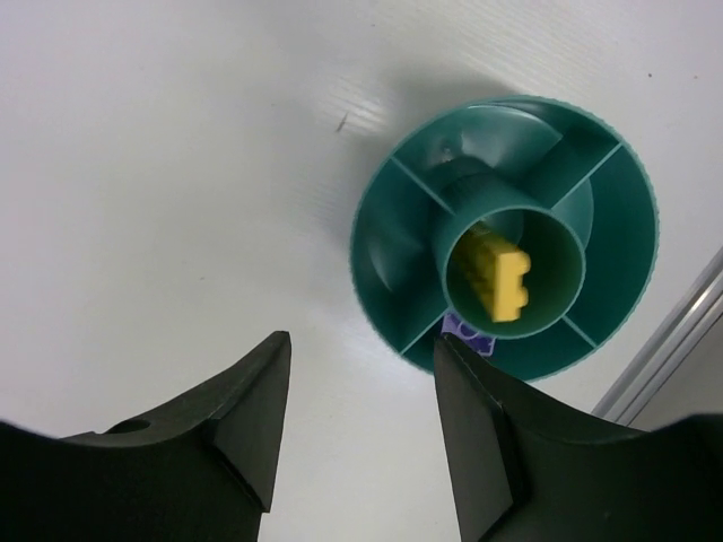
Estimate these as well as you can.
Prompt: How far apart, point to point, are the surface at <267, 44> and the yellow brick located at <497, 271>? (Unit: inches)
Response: 7.9

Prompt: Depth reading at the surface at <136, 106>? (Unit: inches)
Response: 11.4

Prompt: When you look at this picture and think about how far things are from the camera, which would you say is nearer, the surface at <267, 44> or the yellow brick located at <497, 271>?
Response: yellow brick located at <497, 271>

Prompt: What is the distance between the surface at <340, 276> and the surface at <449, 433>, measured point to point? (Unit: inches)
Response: 8.3

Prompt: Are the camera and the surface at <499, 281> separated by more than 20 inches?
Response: No

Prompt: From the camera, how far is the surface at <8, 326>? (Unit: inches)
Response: 14.0

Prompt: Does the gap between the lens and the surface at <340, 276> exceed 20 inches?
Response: No

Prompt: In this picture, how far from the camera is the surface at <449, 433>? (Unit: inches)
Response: 4.8

